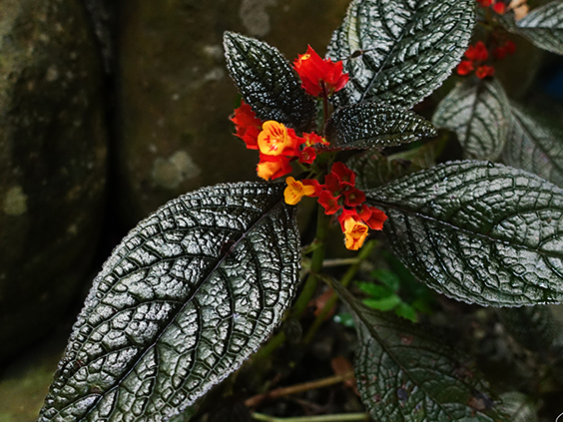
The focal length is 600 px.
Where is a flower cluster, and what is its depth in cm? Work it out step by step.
Pixel: (339, 203)
Edges: (288, 177), (380, 229)
Apparent size = √((380 − 288)² + (229 − 177)²) = 106 px
Actual size ≈ 3.4 cm
Distance = focal length × actual size ÷ apparent size = 600 × 3.4 ÷ 106 = 19.2 cm
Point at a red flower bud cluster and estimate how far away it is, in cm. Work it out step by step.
Pixel: (275, 143)
Edges: (230, 119), (311, 162)
Apparent size = √((311 − 230)² + (162 − 119)²) = 92 px
Actual size ≈ 2.8 cm
Distance = focal length × actual size ÷ apparent size = 600 × 2.8 ÷ 92 = 18.3 cm
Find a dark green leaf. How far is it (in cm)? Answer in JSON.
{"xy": [508, 237], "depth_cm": 18.7}
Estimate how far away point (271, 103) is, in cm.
19.9
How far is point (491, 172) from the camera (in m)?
0.197
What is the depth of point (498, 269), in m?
0.184
